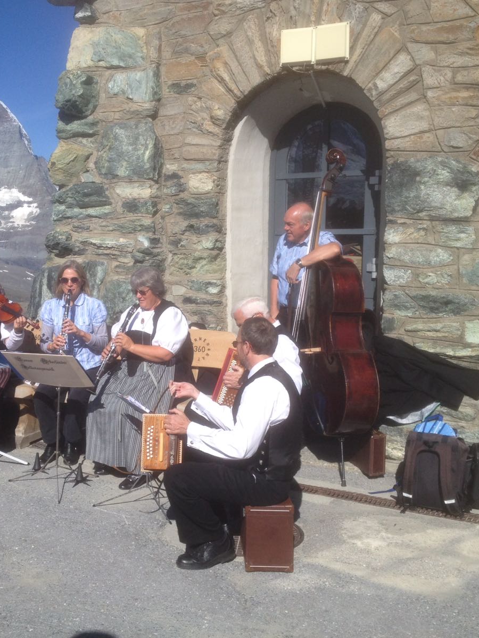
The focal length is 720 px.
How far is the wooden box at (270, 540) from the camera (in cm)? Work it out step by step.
Endpoints: (286, 500), (285, 572)
Actual size: about 33.6 cm
Apparent size = sqrt((286 - 285)^2 + (572 - 500)^2) = 72 px
Depth = focal length * actual size / apparent size = 720 * 33.6 / 72 = 336.0 cm
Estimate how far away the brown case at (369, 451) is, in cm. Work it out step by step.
Endpoints: (372, 430), (372, 478)
Actual size: about 31.3 cm
Apparent size = 478 - 430 = 48 px
Depth = focal length * actual size / apparent size = 720 * 31.3 / 48 = 469.5 cm
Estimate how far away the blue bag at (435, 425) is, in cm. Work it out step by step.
Endpoints: (413, 429), (457, 435)
Actual size: about 27.0 cm
Apparent size = sqrt((457 - 413)^2 + (435 - 429)^2) = 44 px
Depth = focal length * actual size / apparent size = 720 * 27.0 / 44 = 441.8 cm
